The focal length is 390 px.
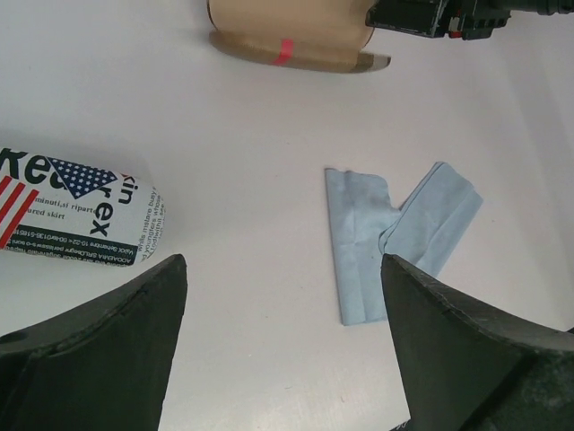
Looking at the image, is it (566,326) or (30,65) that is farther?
(566,326)

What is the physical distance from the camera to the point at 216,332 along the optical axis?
0.930 ft

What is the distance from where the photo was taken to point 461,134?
0.421 m

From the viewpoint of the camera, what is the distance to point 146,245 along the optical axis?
0.252 m

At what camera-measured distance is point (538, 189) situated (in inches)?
17.68

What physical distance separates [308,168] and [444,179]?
0.499 feet

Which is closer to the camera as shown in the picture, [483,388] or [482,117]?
[483,388]

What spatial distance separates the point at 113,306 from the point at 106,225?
16.3cm

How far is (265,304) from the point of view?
301mm

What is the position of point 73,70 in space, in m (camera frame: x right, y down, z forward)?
(-0.159, -0.107, 0.286)

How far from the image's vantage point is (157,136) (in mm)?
299

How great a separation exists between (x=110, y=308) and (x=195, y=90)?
10.29 inches

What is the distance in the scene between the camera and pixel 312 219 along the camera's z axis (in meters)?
0.332

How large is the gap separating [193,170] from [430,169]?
0.238m

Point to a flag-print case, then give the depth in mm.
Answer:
[22, 211], 224 mm

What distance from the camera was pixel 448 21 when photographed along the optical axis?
0.286 m

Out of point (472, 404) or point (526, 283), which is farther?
point (526, 283)

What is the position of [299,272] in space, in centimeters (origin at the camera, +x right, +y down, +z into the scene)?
(1.0, 4.7, 31.7)
